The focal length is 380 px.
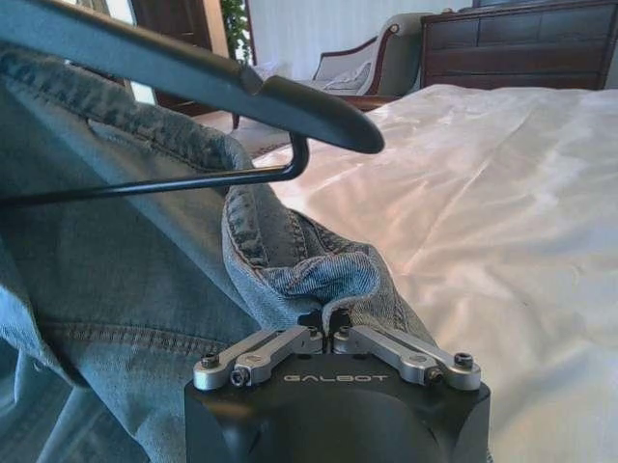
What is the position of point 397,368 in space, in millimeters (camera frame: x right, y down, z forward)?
(31, 45, 126)

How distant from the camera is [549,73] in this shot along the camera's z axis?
2.378m

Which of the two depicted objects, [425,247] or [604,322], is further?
[425,247]

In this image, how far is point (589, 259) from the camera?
16.40 inches

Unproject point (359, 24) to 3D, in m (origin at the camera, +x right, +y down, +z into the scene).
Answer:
(0.508, -1.925, 3.449)

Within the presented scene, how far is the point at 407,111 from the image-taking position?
1.108 meters

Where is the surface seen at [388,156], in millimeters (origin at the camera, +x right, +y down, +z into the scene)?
(171, -157, 768)

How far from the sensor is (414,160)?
0.719 m

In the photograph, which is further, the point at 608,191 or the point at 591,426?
the point at 608,191

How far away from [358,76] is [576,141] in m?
2.446

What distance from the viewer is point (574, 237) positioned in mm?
444

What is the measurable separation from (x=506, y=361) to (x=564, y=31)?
2.735 metres

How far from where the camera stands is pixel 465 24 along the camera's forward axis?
2539 millimetres

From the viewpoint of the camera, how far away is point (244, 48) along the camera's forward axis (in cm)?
550.4

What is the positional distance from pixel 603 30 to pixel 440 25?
0.946 meters

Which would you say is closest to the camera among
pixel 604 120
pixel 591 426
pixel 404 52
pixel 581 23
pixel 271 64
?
pixel 591 426

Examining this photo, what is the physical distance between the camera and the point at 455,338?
0.348 metres

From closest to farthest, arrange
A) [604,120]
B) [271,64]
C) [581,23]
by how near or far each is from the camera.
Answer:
[604,120], [581,23], [271,64]

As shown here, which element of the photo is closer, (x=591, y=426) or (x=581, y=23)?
(x=591, y=426)

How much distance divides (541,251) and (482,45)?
8.649 ft

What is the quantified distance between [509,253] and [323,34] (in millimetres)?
3815

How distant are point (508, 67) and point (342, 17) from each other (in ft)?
5.591

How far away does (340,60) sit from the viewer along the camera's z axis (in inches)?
140.43
